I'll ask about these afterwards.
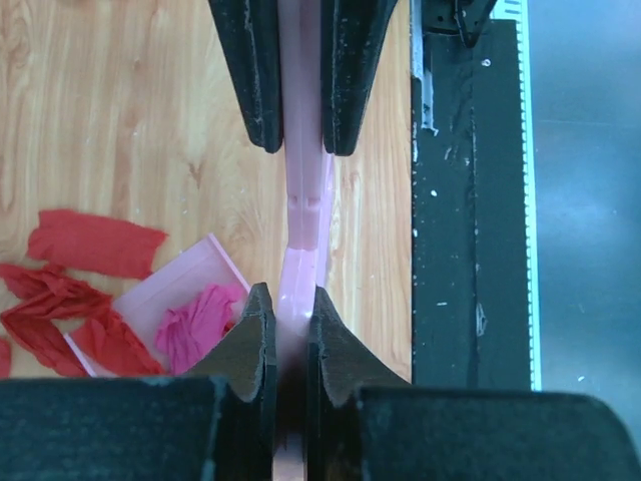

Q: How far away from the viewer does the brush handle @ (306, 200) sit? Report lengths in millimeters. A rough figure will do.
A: approximately 100 millimeters
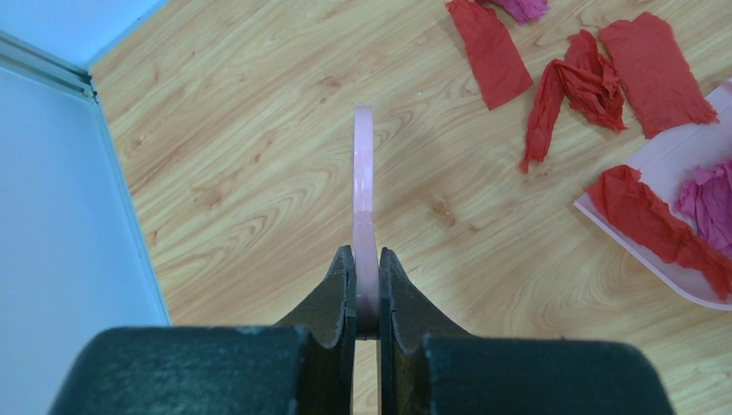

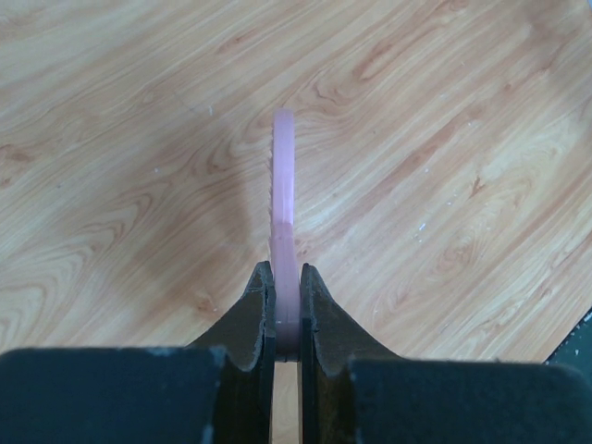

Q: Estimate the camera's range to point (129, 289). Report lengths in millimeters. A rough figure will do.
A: approximately 302 millimeters
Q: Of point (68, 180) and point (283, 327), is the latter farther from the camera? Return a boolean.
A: false
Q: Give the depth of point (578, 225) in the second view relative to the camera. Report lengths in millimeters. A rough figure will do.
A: approximately 304 millimeters
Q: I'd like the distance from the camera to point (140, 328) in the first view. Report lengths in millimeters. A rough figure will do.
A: approximately 357 millimeters
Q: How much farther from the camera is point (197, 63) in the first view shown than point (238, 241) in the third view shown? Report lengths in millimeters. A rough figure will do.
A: 66 millimeters
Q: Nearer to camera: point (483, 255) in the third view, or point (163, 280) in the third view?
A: point (163, 280) in the third view
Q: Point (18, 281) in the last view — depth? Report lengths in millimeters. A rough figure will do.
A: approximately 280 millimeters
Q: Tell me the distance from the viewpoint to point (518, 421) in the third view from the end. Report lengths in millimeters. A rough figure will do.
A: approximately 33 millimeters
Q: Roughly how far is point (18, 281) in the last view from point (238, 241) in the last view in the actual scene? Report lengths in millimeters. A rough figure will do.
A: approximately 159 millimeters
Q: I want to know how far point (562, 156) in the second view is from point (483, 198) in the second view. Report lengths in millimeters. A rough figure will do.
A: approximately 73 millimeters
